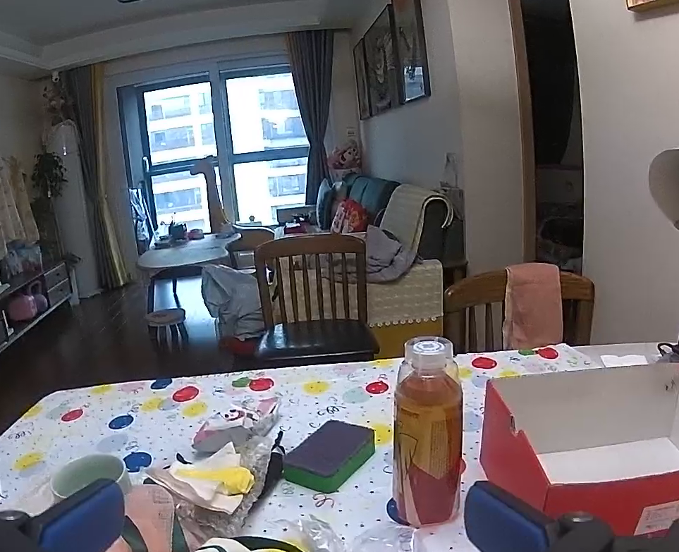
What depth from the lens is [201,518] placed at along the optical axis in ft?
1.431

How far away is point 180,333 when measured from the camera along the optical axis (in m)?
3.294

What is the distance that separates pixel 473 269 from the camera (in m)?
2.315

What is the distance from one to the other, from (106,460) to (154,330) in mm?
3095

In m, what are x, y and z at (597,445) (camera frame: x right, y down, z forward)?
(0.317, 0.192, 0.558)

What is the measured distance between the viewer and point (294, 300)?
2100 millimetres

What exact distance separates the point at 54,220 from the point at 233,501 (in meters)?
4.533

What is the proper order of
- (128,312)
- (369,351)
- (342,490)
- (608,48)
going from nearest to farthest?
(342,490) < (608,48) < (369,351) < (128,312)

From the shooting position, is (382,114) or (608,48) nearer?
(608,48)

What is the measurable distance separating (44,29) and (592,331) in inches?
173.83

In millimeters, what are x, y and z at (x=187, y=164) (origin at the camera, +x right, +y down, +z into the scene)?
(-1453, -1118, 4922)

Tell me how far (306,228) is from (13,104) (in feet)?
9.276

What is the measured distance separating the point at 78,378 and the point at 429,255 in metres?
2.063

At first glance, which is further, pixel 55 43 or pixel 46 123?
pixel 46 123

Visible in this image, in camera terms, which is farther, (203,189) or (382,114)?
(203,189)

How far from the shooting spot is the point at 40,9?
3108mm

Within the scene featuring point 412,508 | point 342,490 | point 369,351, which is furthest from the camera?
point 369,351

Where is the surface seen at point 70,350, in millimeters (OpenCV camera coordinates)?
(-1809, 454, 3205)

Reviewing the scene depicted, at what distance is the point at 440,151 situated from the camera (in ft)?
8.234

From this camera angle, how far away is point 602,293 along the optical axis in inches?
48.91

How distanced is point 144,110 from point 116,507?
528.0cm

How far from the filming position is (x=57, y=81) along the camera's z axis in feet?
13.830

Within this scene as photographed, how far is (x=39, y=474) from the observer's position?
0.571 m
